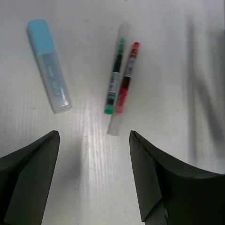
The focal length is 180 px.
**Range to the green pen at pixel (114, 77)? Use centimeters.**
It's roughly 25.4cm from the lens.

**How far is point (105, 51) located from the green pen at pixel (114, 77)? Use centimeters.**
I get 4.2cm.

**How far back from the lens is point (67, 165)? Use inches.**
The depth is 8.7in.

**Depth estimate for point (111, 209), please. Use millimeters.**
Close to 230mm.

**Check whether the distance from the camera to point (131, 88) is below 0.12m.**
no

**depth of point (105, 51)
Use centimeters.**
Its depth is about 26.3cm.

